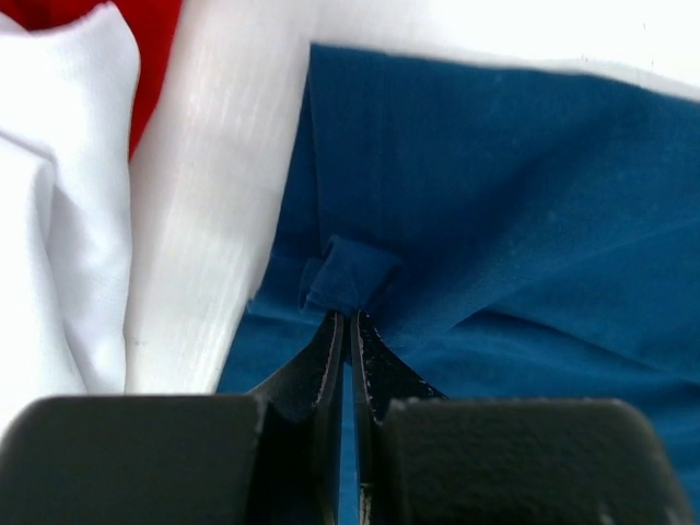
Give me the range from the camera to point (445, 383).
The camera is 18.7cm from point (445, 383).

Tell me how far into the scene point (281, 340) sits, measured from the camera.
It's about 18.5cm away.

What's the depth to point (522, 98)?
Depth: 14.5cm.

depth from camera for point (261, 48)
Close to 14.9cm.

How far does point (281, 340) sit from point (445, 383)?
roughly 7.4cm

